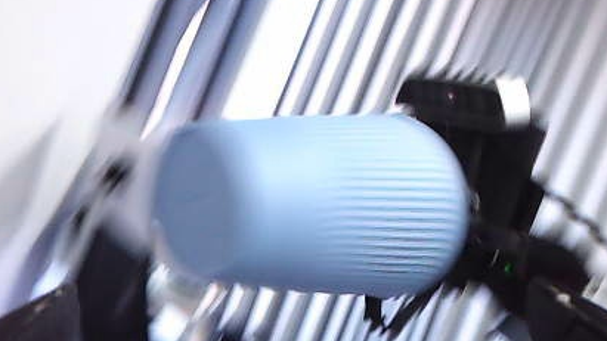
Would the gripper still be short of the pale blue ribbed cup after advancing 7 cm in the direction it points? yes
What's the left-right separation from the fingertips to the pale blue ribbed cup (cm)? Tell me briefly. Estimate: 1.7 cm to the right.
